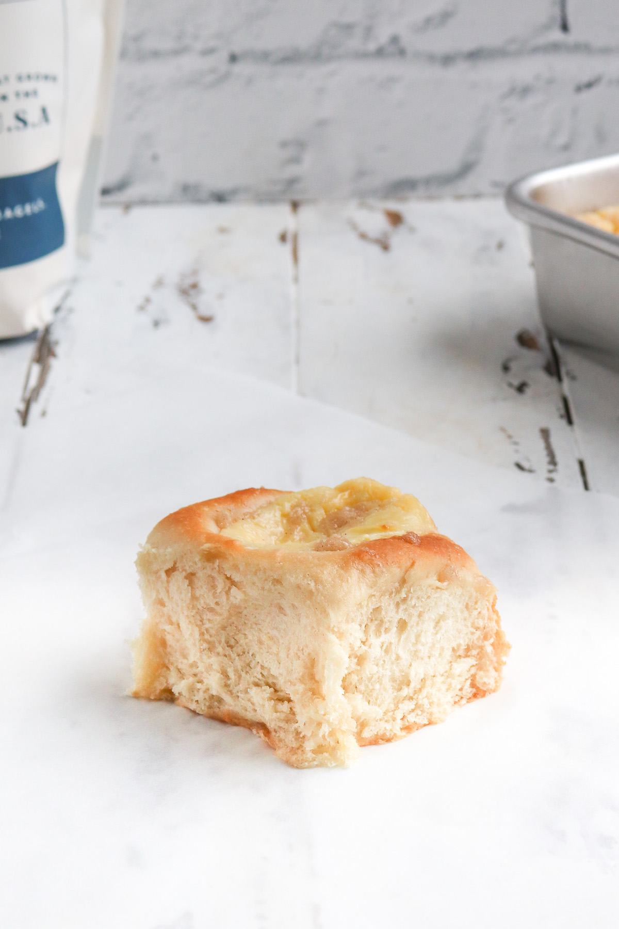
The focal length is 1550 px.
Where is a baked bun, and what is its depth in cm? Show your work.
Location: (313, 618)
Endpoints: (144, 601), (503, 637)
Size in pixels = sqrt((503 - 144)^2 + (637 - 601)^2) = 361 px
True size ≈ 8.5 cm
Distance = focal length * true size / size in pixels = 1550 * 8.5 / 361 = 36.5 cm
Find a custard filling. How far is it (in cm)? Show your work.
Location: (331, 516)
Endpoints: (220, 529), (424, 509)
Size in pixels = sqrt((424 - 220)^2 + (529 - 509)^2) = 205 px
True size ≈ 5.0 cm
Distance = focal length * true size / size in pixels = 1550 * 5.0 / 205 = 37.8 cm
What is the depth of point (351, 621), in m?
0.353
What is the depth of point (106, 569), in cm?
41.3
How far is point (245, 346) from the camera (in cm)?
56.1
